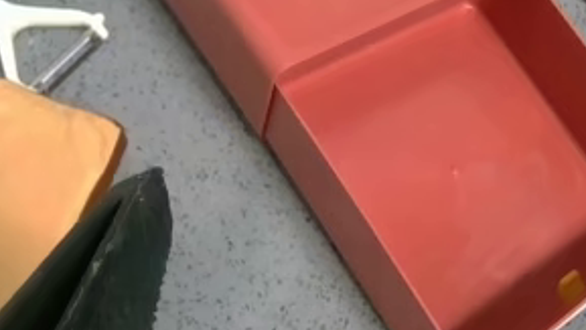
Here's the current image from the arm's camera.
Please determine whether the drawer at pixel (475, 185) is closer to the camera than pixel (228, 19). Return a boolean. false
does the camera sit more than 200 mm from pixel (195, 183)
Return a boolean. true
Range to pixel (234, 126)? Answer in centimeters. 40.6
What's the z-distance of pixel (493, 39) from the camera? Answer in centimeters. 46.0
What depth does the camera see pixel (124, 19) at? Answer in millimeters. 426
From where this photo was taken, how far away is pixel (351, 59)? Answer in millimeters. 430
